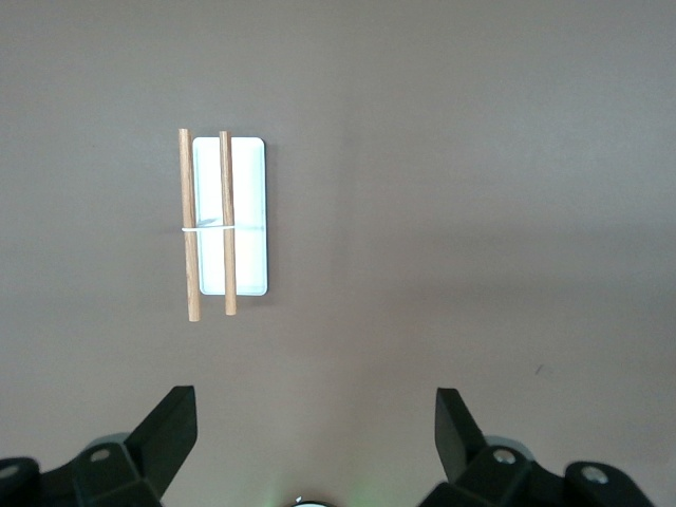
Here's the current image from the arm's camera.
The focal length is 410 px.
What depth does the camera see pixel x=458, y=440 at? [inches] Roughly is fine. 5 in
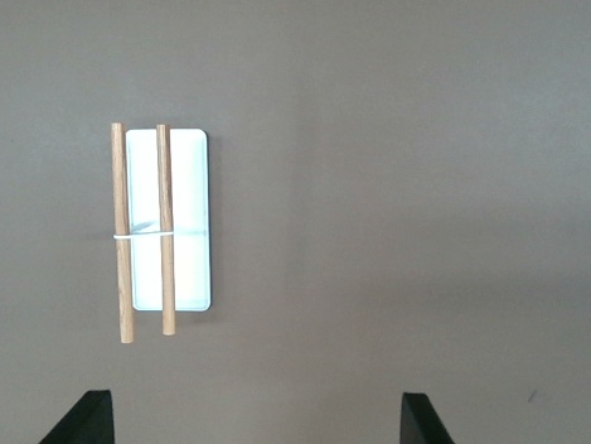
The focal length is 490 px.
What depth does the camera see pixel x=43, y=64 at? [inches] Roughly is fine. 25 in
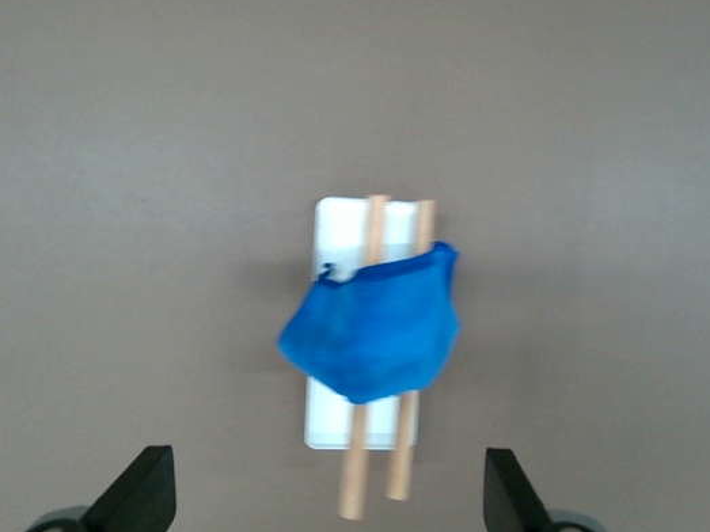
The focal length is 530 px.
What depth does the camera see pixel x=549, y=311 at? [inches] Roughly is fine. 21 in
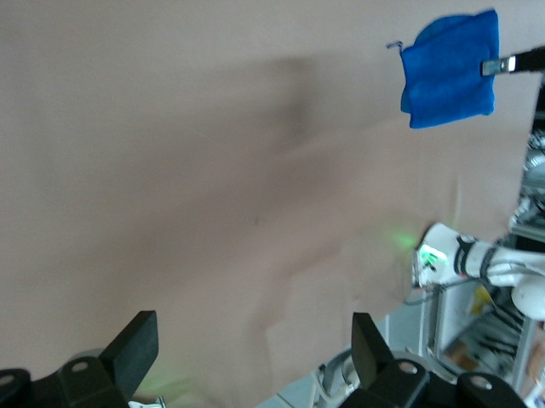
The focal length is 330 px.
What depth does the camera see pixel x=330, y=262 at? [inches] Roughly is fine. 34 in
